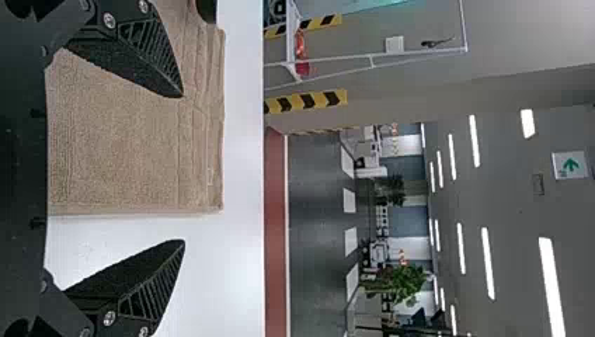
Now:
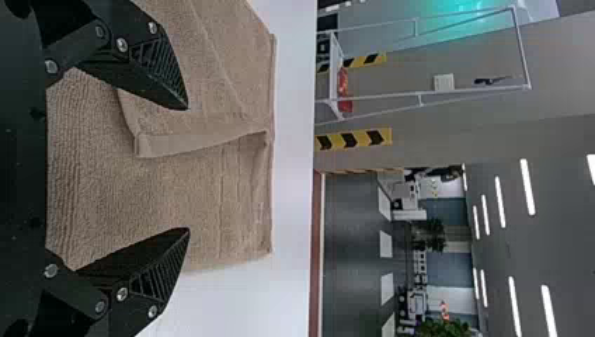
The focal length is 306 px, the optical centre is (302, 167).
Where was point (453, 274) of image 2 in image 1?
[412, 225]
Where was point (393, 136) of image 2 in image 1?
[348, 97]
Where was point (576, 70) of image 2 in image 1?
[506, 34]
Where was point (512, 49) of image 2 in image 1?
[455, 13]
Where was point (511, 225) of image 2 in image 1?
[460, 177]
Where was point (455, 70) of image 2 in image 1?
[405, 32]
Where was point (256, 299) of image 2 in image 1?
[218, 225]
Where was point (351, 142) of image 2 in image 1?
[309, 103]
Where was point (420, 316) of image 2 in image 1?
[381, 264]
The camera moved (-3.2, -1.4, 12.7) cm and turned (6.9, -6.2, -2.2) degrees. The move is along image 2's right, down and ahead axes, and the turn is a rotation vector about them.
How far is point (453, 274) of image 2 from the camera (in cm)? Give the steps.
Same point in image 1: (412, 225)
Lens distortion: small
With the camera's turn undone = (412, 225) rotated by (-6.9, 6.2, 2.2) degrees = (452, 273)
Shift in x = 452 − 453 = -1 px, too small to triangulate
Depth by eye ≈ 1388.4 cm
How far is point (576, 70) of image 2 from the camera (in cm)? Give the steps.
Same point in image 1: (506, 34)
Lens distortion: small
With the camera's turn undone = (506, 34) rotated by (-6.9, 6.2, 2.2) degrees = (552, 76)
Shift in x = 552 − 576 = -24 px
Pixels from centre = 552 − 302 = 250 px
Depth = (focal length × move right − pixels from centre × move ahead) ÷ shift = (306 × (-3.2) − 250 × 12.7) ÷ (-24) = (-979.2 − 3175) ÷ (-24) = -4154.2 ÷ (-24) = 173.1 cm
